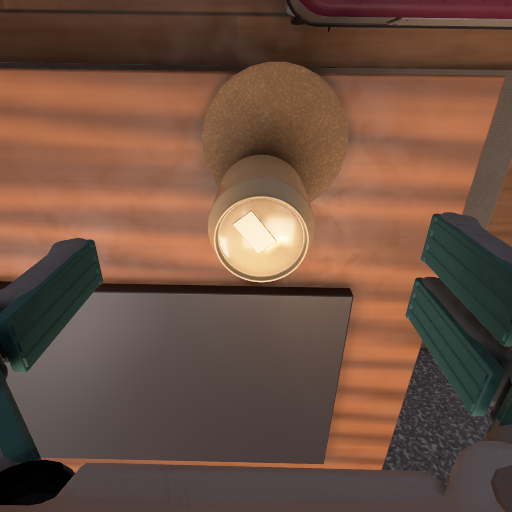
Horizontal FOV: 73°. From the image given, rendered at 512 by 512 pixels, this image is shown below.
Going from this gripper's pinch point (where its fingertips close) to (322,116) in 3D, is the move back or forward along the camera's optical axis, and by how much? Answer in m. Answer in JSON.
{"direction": "forward", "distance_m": 0.117}

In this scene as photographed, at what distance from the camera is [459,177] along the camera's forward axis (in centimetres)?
27.7

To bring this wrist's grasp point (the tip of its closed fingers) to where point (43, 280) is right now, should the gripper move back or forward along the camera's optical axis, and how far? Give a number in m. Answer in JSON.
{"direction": "back", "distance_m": 0.030}

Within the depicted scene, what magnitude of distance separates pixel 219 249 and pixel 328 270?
0.486ft

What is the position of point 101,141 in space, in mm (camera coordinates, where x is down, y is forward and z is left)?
(-89, 268, 121)

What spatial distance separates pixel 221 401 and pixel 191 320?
116 mm

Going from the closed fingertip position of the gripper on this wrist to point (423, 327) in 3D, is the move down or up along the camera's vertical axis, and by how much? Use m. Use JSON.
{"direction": "down", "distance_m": 0.023}

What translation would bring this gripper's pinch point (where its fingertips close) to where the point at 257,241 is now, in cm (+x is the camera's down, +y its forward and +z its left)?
(-1.1, 6.7, 0.0)

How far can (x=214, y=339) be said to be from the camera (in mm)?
341

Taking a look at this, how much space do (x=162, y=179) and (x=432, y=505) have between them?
0.28 m

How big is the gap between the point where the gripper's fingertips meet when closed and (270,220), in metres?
0.07

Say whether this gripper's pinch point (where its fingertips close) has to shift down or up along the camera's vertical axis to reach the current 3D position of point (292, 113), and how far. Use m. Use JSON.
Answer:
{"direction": "up", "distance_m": 0.106}

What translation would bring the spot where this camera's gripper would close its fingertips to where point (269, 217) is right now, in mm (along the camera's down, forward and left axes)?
(-25, 62, -7)

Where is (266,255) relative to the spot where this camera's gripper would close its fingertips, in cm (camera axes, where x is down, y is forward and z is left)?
(-0.3, 7.3, -0.5)

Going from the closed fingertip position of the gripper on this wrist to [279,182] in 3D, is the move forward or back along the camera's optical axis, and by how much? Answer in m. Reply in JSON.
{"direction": "forward", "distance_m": 0.064}

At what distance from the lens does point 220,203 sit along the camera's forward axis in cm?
19.7

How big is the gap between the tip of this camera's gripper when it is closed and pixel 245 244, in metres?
0.07

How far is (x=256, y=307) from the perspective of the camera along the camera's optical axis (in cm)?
32.2

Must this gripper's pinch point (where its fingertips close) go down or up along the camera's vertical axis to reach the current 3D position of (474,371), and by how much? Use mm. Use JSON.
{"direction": "down", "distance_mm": 29}

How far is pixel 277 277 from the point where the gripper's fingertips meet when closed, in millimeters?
79
